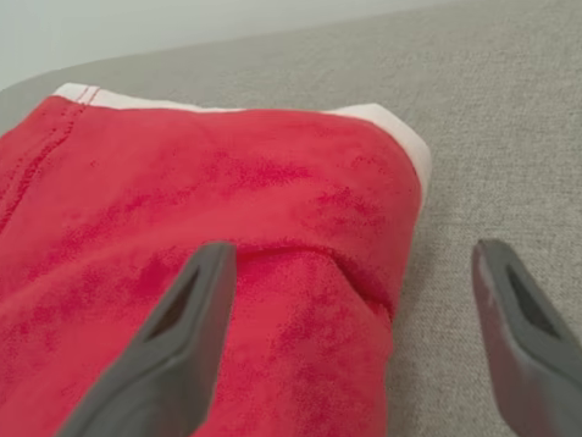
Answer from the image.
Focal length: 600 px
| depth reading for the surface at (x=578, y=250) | 13 centimeters |
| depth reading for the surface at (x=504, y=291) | 9 centimeters |
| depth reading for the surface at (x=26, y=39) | 68 centimeters |
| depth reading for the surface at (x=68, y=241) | 17 centimeters |
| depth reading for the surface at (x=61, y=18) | 63 centimeters |
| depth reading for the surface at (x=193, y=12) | 55 centimeters |
